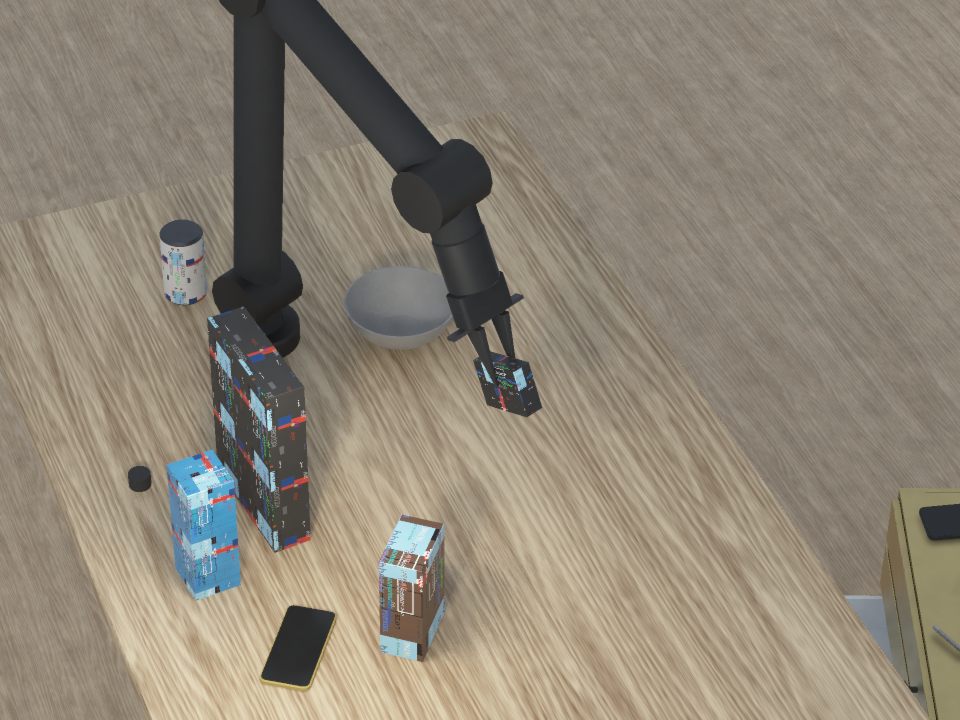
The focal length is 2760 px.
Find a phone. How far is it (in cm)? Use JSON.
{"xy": [298, 648], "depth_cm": 368.0}
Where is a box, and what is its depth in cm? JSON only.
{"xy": [411, 588], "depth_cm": 358.9}
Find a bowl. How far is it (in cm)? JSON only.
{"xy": [398, 306], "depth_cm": 423.0}
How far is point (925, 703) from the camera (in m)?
4.203
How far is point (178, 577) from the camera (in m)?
3.791
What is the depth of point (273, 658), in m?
3.665
